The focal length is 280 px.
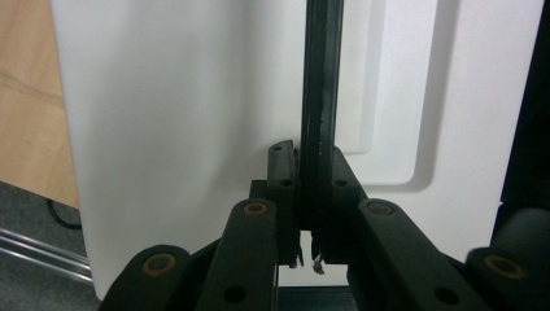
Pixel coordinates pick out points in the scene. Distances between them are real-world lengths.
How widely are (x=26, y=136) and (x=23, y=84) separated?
1.61 inches

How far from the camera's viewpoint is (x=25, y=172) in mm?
230

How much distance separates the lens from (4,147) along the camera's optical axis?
225mm

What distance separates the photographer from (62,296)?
0.906 m

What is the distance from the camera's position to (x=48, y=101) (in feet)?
0.716

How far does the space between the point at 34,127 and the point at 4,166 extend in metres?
0.043

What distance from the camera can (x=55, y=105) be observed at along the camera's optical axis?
0.719ft

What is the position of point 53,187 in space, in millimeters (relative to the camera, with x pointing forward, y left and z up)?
(234, 186, -26)

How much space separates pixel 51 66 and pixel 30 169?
0.284ft

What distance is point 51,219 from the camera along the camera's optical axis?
33.76 inches

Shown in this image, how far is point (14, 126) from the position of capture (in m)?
0.222

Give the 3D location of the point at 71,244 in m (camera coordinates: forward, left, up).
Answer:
(0.895, 0.651, -0.284)

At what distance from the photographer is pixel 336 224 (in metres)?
0.075

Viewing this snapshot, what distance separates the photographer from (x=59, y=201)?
23.3cm

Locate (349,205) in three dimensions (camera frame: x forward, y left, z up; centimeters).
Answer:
(7.4, -1.9, -1.3)
